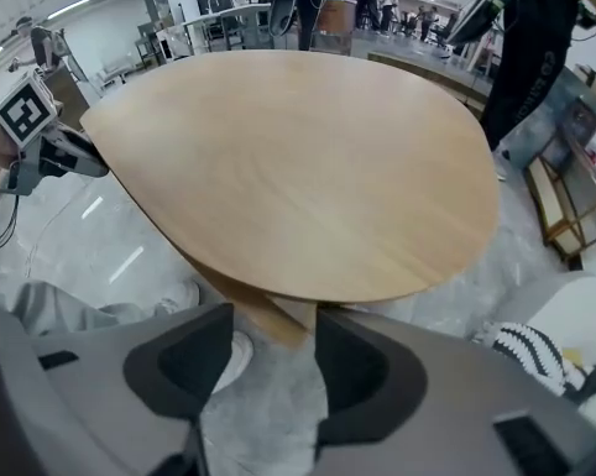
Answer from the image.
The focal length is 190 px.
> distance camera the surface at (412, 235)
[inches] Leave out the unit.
4
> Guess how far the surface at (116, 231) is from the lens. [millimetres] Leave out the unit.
573
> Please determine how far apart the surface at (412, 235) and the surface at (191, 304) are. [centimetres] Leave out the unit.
52
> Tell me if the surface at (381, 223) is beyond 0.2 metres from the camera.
no
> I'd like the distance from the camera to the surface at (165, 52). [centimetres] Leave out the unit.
209
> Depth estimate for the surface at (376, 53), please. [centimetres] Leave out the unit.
138
